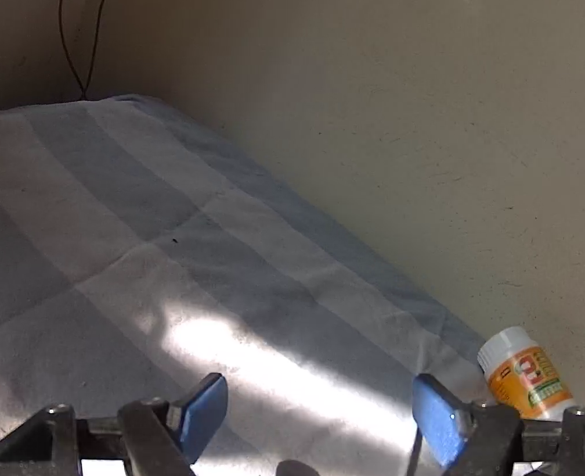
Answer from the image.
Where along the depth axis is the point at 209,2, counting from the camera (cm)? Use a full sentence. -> In camera coordinates, the point at 209,2 has a depth of 37 cm.
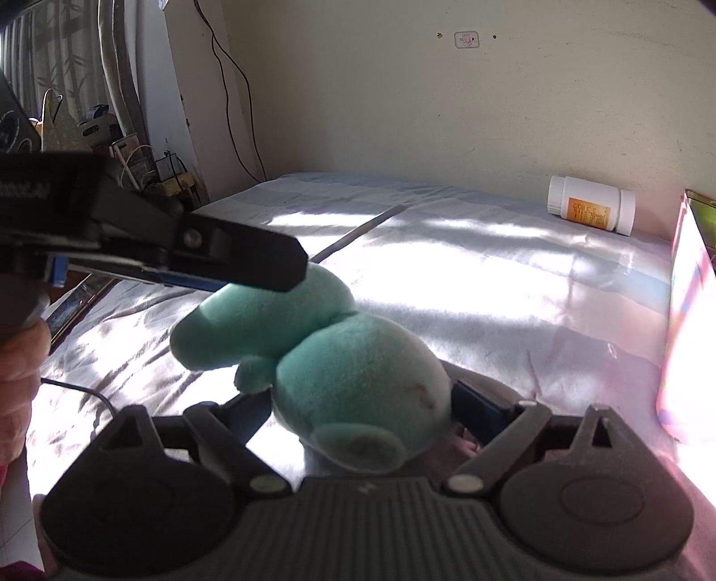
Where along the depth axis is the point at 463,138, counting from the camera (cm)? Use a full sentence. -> In camera coordinates, the point at 463,138 has a depth of 39 cm.
